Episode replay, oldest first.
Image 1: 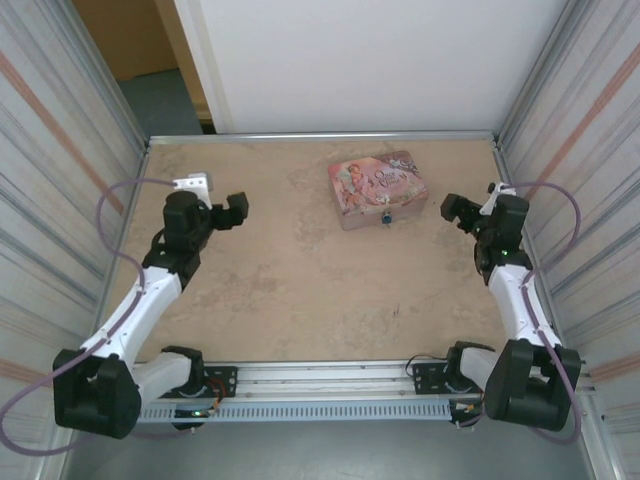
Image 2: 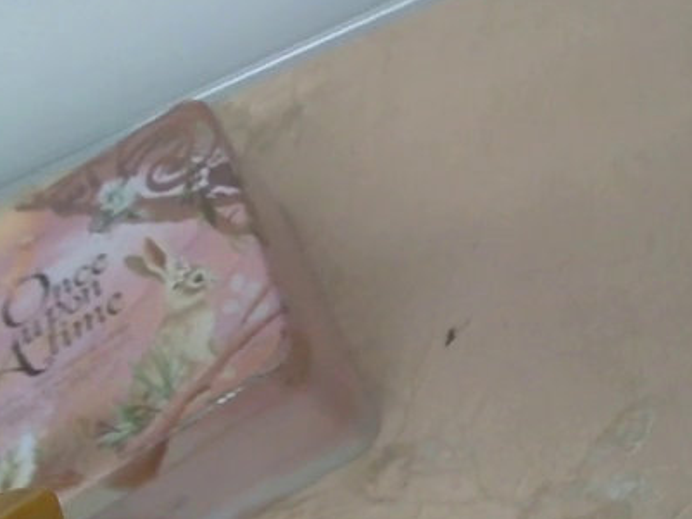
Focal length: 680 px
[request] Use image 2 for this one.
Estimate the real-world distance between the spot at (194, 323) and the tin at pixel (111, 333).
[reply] approx. 4.1 cm
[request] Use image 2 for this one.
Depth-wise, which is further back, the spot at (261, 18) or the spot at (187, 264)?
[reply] the spot at (261, 18)
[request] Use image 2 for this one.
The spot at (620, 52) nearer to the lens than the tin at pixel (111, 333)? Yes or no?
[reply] no
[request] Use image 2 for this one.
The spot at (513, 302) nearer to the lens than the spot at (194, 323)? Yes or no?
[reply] no
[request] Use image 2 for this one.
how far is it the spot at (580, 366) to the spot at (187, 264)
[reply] approx. 16.7 cm
